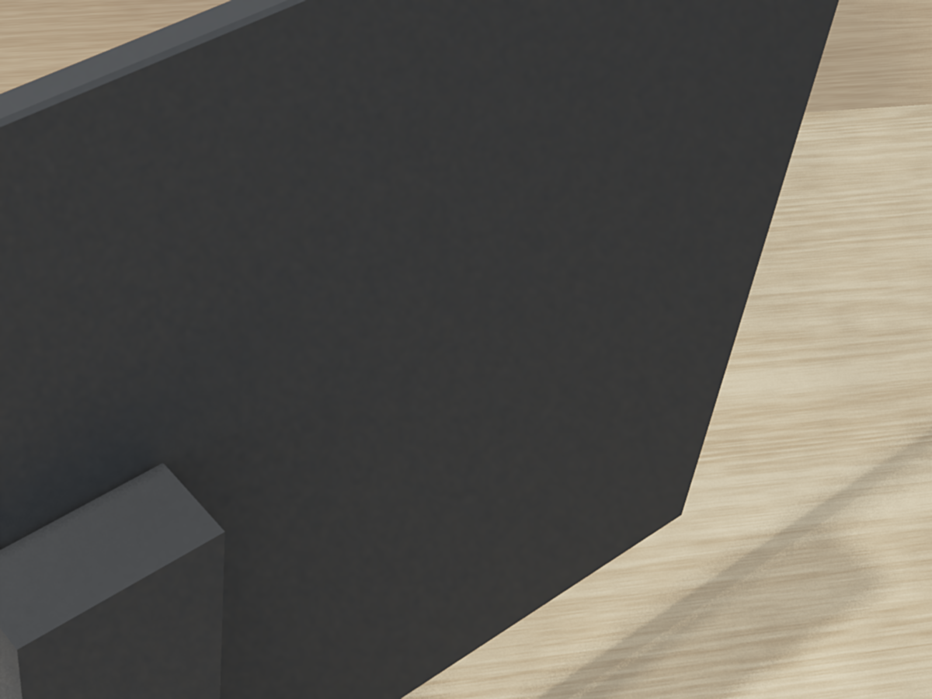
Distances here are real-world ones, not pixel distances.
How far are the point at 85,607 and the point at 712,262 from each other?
9.65 inches

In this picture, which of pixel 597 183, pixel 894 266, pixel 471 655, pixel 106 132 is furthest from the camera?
pixel 894 266

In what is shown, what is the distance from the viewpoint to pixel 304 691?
603 mm

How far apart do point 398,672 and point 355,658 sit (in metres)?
0.03

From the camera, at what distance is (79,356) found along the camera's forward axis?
42.3cm

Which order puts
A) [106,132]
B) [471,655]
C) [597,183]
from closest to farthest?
[106,132]
[597,183]
[471,655]

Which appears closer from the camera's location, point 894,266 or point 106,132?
point 106,132

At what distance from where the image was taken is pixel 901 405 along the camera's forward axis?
89.1 cm

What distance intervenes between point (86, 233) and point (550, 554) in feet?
0.98

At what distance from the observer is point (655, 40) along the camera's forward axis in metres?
0.50

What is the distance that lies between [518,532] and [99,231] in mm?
264

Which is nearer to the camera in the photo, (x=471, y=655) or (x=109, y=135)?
(x=109, y=135)

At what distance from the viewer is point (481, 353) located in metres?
0.54

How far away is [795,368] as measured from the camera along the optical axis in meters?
0.90

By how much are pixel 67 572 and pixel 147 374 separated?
48mm

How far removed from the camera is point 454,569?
2.034 ft

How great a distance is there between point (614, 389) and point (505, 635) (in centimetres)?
19.9

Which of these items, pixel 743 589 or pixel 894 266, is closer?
pixel 743 589

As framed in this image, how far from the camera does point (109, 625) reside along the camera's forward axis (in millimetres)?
448

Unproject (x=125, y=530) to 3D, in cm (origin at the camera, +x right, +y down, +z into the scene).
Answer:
(-7.8, 4.1, 45.3)

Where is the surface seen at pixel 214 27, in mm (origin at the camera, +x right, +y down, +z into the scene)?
(-49, -63, 388)

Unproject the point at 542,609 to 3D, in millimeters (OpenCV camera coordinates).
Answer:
(31, 104, 794)

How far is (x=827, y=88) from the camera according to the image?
201.6cm
